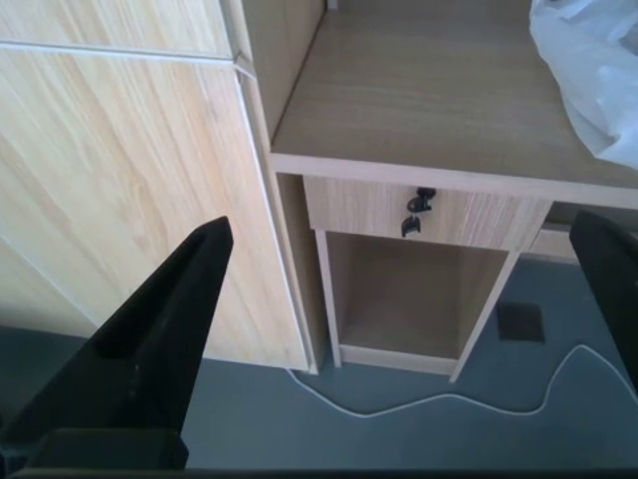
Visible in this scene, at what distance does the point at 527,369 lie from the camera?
96.5cm

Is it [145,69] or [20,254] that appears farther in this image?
[20,254]

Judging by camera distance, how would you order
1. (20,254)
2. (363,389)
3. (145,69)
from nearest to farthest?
(145,69)
(20,254)
(363,389)

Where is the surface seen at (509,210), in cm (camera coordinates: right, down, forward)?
(21.7, -3.2, 48.3)

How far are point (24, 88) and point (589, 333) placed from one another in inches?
45.02

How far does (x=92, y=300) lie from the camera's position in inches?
31.28

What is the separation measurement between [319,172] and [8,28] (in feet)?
0.948

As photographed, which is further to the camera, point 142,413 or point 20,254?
point 20,254

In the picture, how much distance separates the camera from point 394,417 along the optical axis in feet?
3.030

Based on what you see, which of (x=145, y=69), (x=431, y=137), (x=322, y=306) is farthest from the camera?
(x=322, y=306)

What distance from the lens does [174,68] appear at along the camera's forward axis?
394 millimetres

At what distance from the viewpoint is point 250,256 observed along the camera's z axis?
0.602 m

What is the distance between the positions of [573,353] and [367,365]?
483mm

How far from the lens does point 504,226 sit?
1.660ft

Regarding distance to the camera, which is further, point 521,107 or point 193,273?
point 521,107

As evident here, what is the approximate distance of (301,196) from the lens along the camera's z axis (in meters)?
0.583

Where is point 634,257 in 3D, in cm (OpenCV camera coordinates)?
(7.5, 0.4, 9.9)

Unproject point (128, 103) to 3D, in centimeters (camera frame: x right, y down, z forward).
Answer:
(-17.7, -12.8, 43.5)

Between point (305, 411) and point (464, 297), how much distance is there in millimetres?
414

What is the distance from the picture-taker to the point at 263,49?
1.362 feet

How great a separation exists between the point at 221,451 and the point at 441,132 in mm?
773

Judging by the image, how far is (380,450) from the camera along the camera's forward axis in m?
0.888

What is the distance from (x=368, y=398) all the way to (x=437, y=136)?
66.3cm
